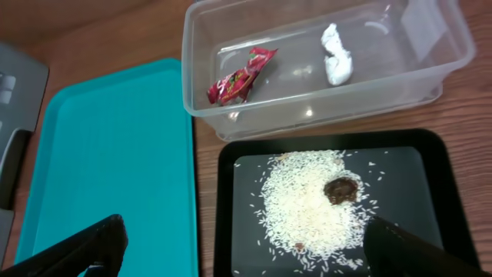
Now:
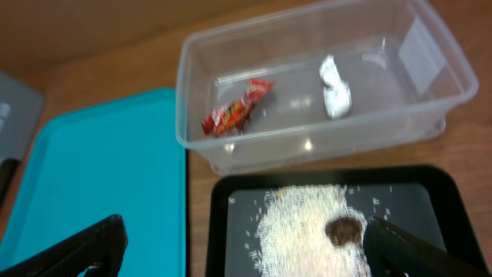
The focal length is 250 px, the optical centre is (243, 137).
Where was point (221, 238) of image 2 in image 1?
[228, 199]
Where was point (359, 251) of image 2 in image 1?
[354, 209]
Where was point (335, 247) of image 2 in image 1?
[333, 205]
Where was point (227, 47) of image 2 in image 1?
[229, 15]
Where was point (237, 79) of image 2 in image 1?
[239, 48]
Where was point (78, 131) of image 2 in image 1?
[85, 103]
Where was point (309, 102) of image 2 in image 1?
[310, 70]
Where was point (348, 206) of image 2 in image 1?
[346, 169]
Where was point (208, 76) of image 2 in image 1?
[211, 45]
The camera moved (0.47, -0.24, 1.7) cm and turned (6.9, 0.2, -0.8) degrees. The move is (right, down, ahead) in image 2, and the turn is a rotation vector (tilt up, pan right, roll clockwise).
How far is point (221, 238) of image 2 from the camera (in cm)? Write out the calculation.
In image 1: (228, 199)
Lens distortion: small
With the camera's turn undone = (228, 199) rotated by (-6.9, -0.2, 0.8) degrees = (225, 232)
Shift in y = 232 - 238 = -6 px, too small to triangulate
Estimated depth ≈ 32.2 cm
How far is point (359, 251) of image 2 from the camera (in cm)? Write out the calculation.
In image 1: (354, 209)
Lens distortion: small
With the camera's turn undone = (354, 209) rotated by (-6.9, -0.2, 0.8) degrees = (357, 244)
Shift in y = 244 - 251 = -7 px, too small to triangulate
Estimated depth ≈ 28.1 cm
